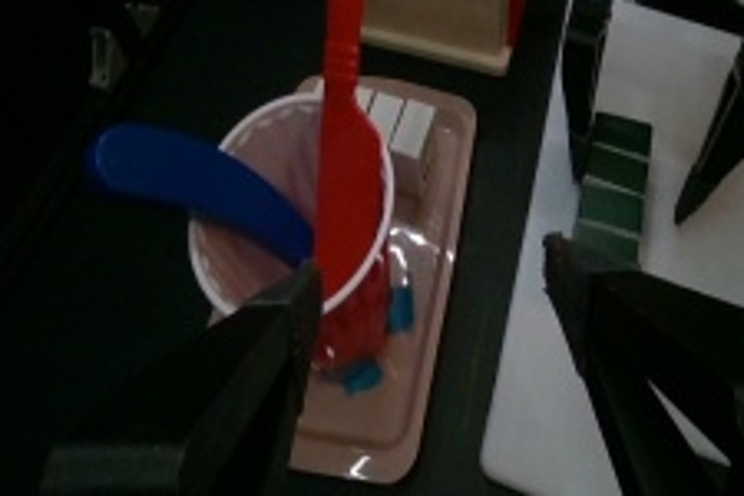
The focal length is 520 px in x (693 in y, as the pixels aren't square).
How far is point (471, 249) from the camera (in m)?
0.35
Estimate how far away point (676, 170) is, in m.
0.37
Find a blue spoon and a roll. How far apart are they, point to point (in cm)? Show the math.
Blue spoon: at (193, 183), depth ≈ 23.3 cm
Roll: at (620, 180), depth ≈ 31.6 cm
Difference in the image plane ≈ 22.3 cm
Depth difference = 31.6 - 23.3 = 8.3 cm
Straight-line distance = √(difference in the image plane² + depth difference²) = √(22.3² + 8.3²) = 23.8 cm
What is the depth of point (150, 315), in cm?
35.5
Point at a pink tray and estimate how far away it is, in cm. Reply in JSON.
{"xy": [385, 391], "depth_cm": 31.4}
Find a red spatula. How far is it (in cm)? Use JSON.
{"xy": [345, 61], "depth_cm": 25.5}
